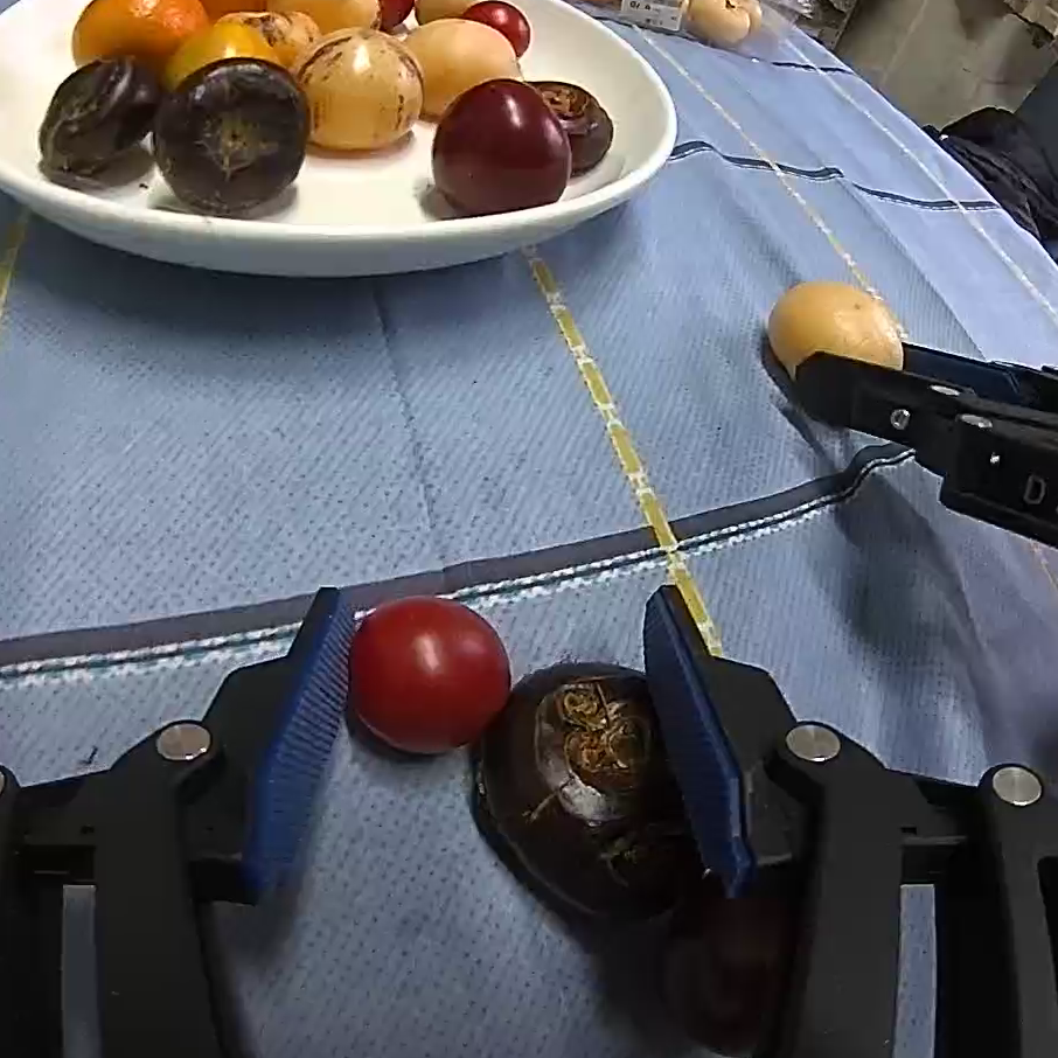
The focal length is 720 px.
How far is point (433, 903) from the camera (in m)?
0.103
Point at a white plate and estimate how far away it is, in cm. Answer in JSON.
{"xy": [357, 204], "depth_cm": 19.9}
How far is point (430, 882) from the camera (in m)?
0.105
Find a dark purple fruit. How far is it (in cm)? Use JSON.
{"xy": [235, 125], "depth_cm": 16.5}
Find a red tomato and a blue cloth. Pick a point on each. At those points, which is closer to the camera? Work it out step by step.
Red tomato: pixel (429, 674), depth ≈ 10.8 cm
Blue cloth: pixel (436, 442), depth ≈ 16.4 cm
Comparison: 10.8 < 16.4
Answer: red tomato
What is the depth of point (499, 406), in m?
0.176
